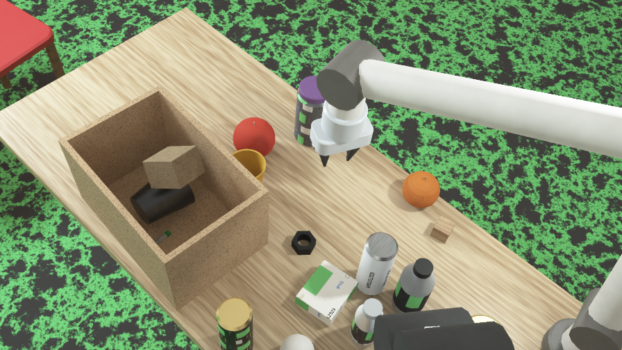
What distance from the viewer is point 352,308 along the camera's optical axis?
3.481 feet

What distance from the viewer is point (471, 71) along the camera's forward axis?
2.444 metres

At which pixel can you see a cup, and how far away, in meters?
(160, 202), 1.080 meters

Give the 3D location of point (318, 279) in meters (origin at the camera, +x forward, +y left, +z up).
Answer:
(1.058, -0.012, -0.179)

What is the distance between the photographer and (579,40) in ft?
8.533

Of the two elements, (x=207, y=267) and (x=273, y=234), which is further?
(x=273, y=234)

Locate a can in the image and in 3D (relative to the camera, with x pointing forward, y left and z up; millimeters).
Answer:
[376, 262], at (979, -104, -139)

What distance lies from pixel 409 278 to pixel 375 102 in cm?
140.2

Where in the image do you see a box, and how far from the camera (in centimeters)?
(173, 167), 100.0 centimeters

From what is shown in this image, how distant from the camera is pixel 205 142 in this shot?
1.056 meters

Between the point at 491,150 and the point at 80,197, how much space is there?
1516 millimetres

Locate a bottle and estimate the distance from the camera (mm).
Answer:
(365, 323), 954 mm

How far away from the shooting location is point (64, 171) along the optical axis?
1186mm

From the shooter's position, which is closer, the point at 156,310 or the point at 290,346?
the point at 290,346

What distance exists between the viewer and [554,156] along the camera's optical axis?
221.7 cm

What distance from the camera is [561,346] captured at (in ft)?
3.311

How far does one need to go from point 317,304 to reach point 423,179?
0.312 m

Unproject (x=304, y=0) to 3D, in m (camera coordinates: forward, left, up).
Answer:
(2.631, 0.028, 0.744)

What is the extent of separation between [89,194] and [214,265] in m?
0.255

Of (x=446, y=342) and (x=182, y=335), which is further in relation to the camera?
(x=182, y=335)

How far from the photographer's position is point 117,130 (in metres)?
1.087
